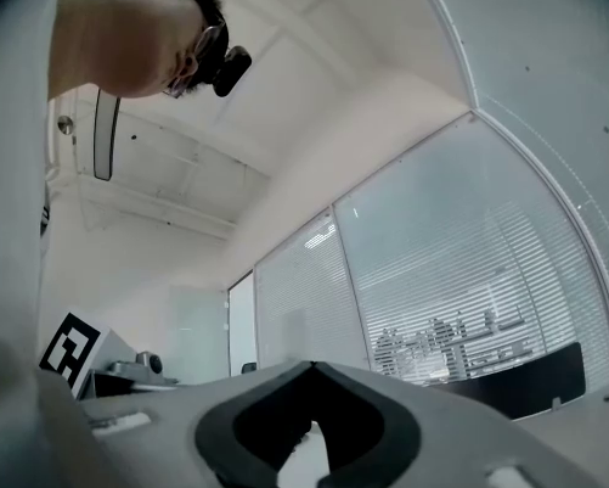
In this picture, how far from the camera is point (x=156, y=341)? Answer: Approx. 1.68 m.
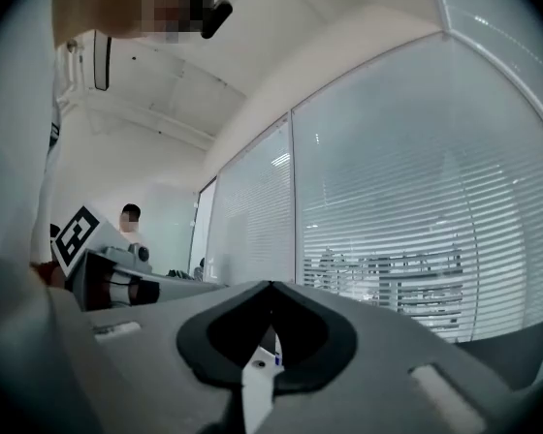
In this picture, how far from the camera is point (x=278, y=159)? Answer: Approx. 0.92 m.
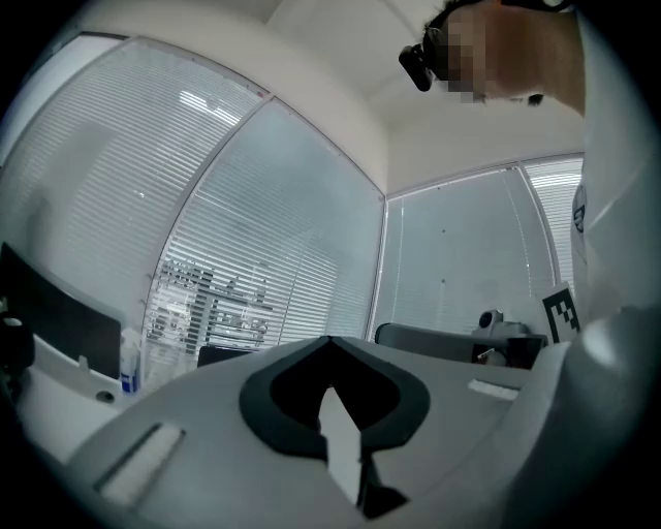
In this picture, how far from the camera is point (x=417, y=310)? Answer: Approx. 0.88 m.
